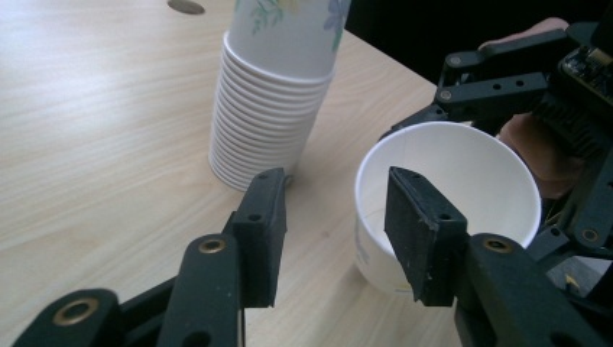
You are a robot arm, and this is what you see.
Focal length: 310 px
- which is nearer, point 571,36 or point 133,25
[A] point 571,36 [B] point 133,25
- [A] point 571,36
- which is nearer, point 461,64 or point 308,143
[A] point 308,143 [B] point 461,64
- [B] point 461,64
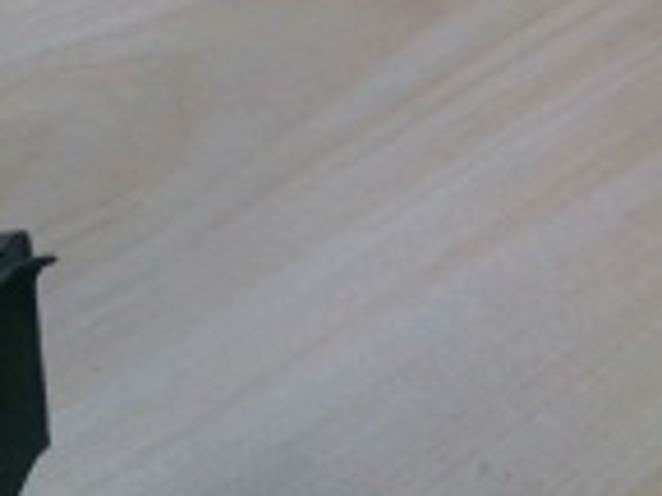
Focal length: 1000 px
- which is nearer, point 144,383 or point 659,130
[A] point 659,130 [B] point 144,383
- [B] point 144,383
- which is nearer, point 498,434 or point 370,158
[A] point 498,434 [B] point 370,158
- [A] point 498,434
